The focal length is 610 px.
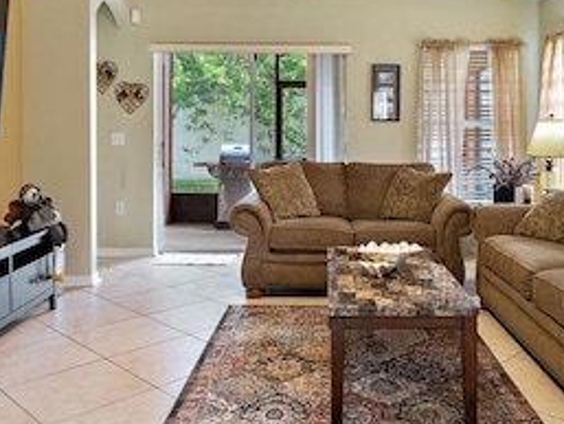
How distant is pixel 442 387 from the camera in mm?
3036

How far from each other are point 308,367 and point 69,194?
2.59 meters

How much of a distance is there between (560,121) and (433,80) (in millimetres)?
1376

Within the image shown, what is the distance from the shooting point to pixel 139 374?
3307 mm

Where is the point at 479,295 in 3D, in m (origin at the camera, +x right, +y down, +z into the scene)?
(1.42, 0.57, 4.40)

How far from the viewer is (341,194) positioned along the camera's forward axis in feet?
17.2

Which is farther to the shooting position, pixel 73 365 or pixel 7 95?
pixel 7 95

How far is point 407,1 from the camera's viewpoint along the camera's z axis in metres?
5.64

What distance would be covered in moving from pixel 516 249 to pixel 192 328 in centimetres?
204

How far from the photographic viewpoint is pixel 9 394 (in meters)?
3.13

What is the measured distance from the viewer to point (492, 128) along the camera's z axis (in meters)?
5.72

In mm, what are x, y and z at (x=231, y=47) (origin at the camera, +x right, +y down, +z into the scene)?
(-469, -1586, 5698)

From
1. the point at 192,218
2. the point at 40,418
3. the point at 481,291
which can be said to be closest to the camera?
the point at 40,418

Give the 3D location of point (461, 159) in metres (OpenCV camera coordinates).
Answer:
(1.75, -0.53, 5.78)

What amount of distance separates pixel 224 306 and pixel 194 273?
0.99m

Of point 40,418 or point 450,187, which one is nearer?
point 40,418

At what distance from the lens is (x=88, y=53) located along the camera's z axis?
474cm

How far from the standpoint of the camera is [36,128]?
4.86 metres

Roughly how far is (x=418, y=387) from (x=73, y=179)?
10.3 feet

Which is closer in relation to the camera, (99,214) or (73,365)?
(73,365)

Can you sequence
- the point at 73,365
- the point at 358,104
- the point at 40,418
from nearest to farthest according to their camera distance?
the point at 40,418 → the point at 73,365 → the point at 358,104

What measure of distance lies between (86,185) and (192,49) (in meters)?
1.70

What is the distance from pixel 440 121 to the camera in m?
5.75
